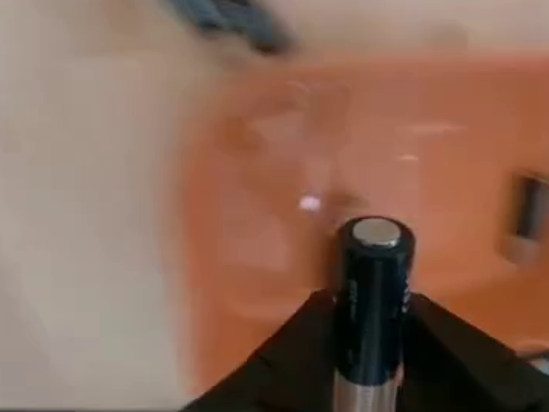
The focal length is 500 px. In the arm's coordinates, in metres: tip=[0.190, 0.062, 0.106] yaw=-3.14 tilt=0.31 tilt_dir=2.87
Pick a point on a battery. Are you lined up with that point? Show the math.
Battery: pixel (376, 241)
Spot straight below the gripper: (267, 156)
Error right in the image ≈ -0.005 m, ignoring height (the point only appears right of the landing spot because of the viewpoint)
Error up in the image ≈ 0.024 m, ignoring height (the point only appears below the landing spot because of the viewpoint)
Image right, in the arm's axes = (cos(yaw), sin(yaw)) = (cos(-3.14), sin(-3.14)) = (-1.000, -0.002)
Image up, in the arm's axes = (-sin(yaw), cos(yaw)) = (0.002, -1.000)
Move = error right × image right + error up × image up = -0.005 × (-1.000, -0.002) + 0.024 × (0.002, -1.000) = (0.005, -0.024) m
New position = tip + move = (0.190, 0.062) + (0.005, -0.024) = (0.195, 0.038) m
Distance to move = √(0.005² + (-0.024)²) = 0.025 m
Lined up (within 0.02 m)? 0.025 ≥ 0.02, so no
